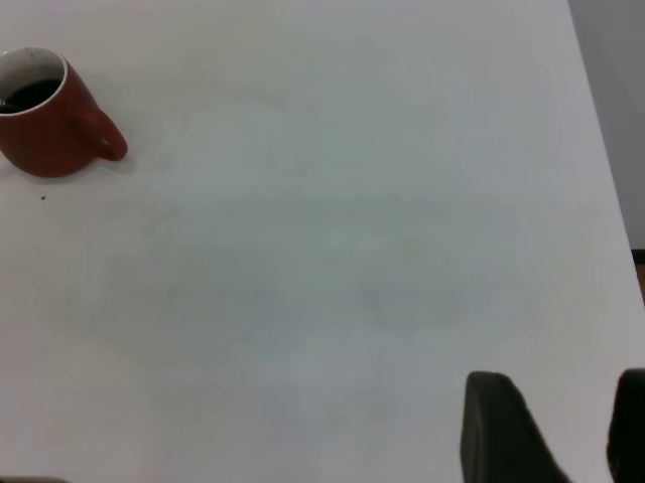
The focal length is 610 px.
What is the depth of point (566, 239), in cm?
54.1
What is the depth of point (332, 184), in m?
0.573
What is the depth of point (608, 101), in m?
0.822
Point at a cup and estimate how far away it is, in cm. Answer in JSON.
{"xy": [45, 127], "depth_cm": 52.4}
